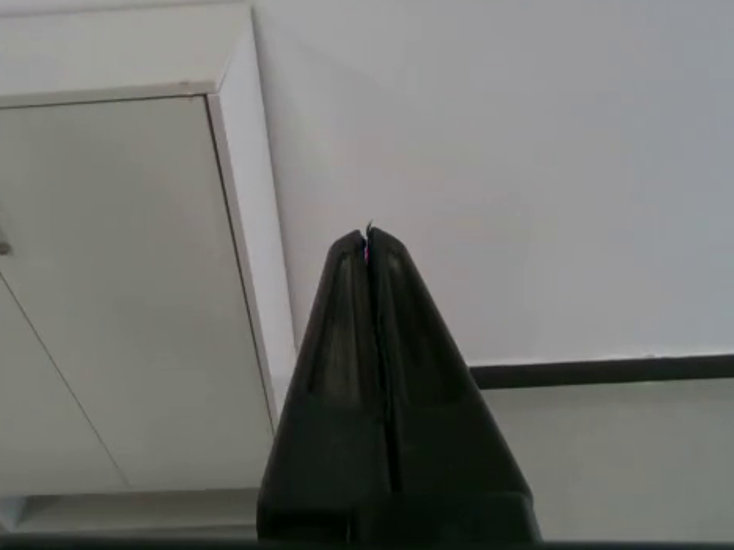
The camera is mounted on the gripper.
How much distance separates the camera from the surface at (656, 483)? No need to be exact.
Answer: 1077 mm.
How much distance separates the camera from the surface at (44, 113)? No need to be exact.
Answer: 457 mm.
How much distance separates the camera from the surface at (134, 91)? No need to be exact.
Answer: 451 mm.
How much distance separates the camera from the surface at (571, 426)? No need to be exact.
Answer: 1149 mm.
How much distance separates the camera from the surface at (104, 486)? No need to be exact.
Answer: 1015 mm.
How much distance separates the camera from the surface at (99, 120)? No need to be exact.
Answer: 467 mm.
